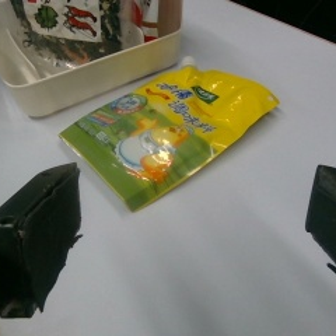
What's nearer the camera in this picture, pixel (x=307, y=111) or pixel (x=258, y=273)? Pixel (x=258, y=273) is the nearer one.
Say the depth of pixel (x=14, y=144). It's about 13.0 inches away.
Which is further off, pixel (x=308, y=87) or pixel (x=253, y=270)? It would be pixel (x=308, y=87).
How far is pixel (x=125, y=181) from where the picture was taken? Pixel (x=125, y=181) sits about 10.4 inches away.
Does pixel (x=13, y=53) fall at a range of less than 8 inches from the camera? No.
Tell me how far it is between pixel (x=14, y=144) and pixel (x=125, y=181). roughly 5.9 inches
